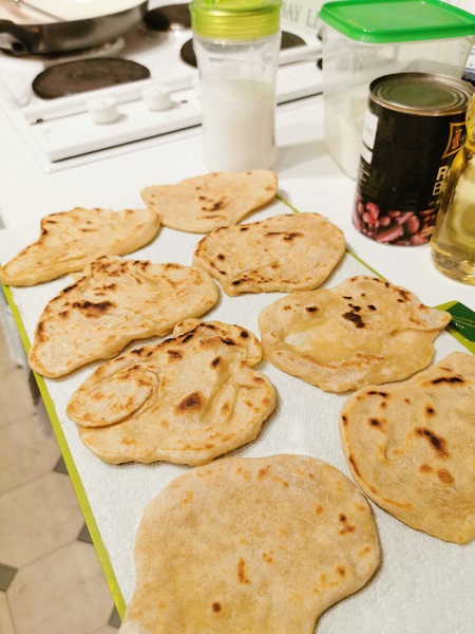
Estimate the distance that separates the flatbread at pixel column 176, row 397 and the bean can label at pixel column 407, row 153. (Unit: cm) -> 22.2
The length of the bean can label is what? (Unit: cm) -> 11.6
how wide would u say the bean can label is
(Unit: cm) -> 6.0
